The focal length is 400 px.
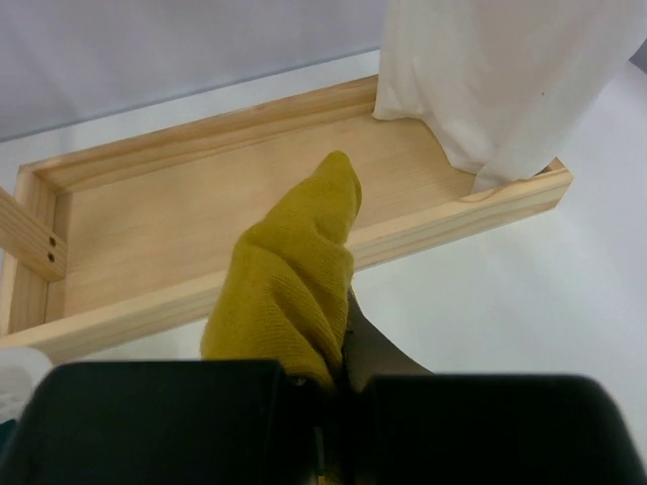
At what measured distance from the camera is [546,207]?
0.43 metres

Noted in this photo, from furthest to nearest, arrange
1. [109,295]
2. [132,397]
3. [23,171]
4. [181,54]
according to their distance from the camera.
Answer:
[181,54] > [23,171] > [109,295] > [132,397]

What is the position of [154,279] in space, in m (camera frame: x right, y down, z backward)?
(-0.184, 0.038, -0.415)

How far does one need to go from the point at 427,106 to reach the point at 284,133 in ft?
0.60

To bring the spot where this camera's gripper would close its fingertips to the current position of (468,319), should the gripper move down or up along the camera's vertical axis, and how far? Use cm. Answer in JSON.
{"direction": "down", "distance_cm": 5.4}

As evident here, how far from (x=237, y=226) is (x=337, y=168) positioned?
0.35 meters

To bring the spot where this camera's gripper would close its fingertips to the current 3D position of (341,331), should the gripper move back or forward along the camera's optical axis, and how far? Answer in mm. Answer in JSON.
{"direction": "back", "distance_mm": 56}

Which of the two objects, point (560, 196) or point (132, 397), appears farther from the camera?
point (560, 196)

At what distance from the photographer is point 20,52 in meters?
0.51

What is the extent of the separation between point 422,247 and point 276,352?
35.2cm

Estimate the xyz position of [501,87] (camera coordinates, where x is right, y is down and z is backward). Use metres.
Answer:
(0.169, -0.152, -0.382)

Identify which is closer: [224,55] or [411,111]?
[411,111]

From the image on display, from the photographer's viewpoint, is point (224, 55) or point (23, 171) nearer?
point (23, 171)

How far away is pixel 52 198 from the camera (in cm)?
47.4

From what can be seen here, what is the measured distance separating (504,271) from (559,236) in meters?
0.08

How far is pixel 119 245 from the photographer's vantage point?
0.44m

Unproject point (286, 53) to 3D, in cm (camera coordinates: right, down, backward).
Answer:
(-6.6, -29.8, -61.5)

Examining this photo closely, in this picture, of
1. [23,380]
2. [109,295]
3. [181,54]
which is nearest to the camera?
[23,380]

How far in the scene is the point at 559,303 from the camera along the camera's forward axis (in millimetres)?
377

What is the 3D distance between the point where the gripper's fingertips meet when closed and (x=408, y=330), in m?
0.24

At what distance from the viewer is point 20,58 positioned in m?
0.51

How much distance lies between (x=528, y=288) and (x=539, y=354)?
0.216 ft

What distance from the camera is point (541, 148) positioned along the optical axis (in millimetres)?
346

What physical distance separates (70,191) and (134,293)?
0.18m

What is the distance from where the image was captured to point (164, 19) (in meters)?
0.53

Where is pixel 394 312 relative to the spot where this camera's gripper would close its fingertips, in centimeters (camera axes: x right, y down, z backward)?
(6.3, 4.8, -23.4)

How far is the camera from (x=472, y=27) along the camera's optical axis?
37.0cm
